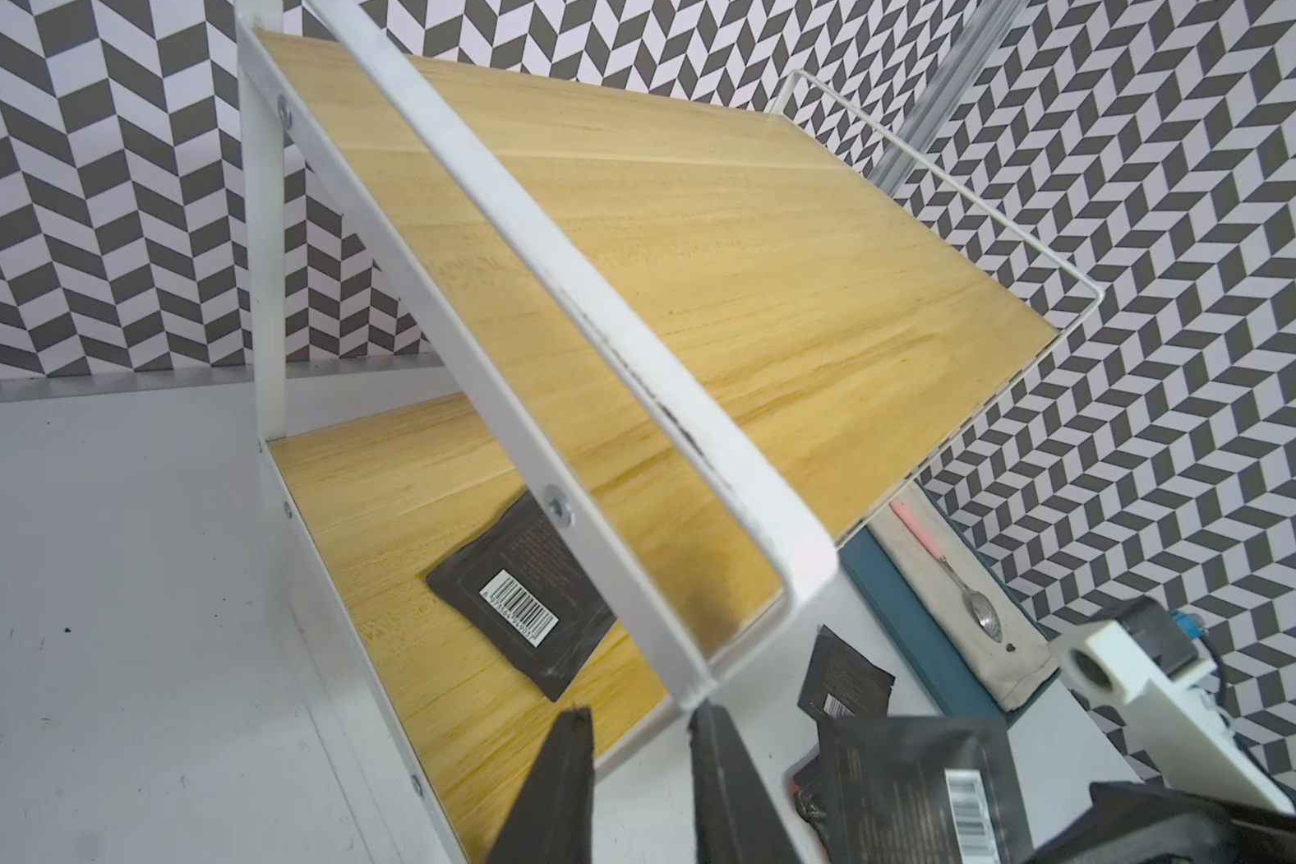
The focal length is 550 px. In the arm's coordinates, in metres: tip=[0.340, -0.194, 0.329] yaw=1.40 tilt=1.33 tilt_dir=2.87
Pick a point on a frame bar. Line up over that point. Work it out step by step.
Frame bar: pixel (490, 401)
Where the gripper would land: below the picture
Gap right in the picture ≈ -0.029 m
Gap up in the picture ≈ 0.046 m
Picture right, in the arm's axes = (cos(yaw), sin(yaw)) = (cos(1.40), sin(1.40)) = (0.170, 0.985)
Picture up, in the arm's axes = (-sin(yaw), cos(yaw)) = (-0.985, 0.170)
Move = gap right × picture right + gap up × picture up = -0.029 × (0.170, 0.985) + 0.046 × (-0.985, 0.170) = (-0.050, -0.021) m
Goal = tip + move = (0.340, -0.194) + (-0.050, -0.021) = (0.290, -0.215) m
Distance to move = √((-0.050)² + (-0.021)²) = 0.054 m
Lined up before the move (within 0.02 m)? 0.054 ≥ 0.02, so no
